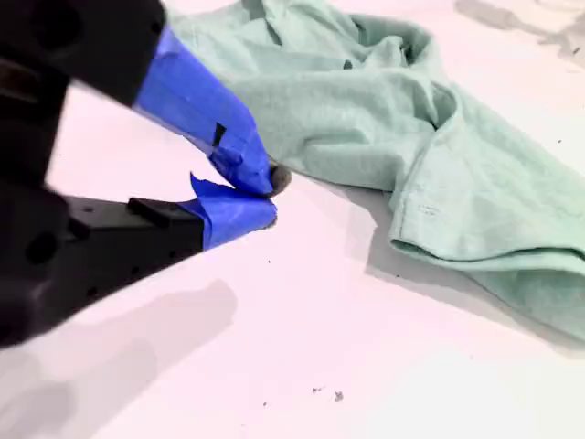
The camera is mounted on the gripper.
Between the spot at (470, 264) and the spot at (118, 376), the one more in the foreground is the spot at (118, 376).
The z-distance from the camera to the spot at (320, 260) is 17.3 centimetres.
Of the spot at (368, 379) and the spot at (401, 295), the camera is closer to the spot at (368, 379).
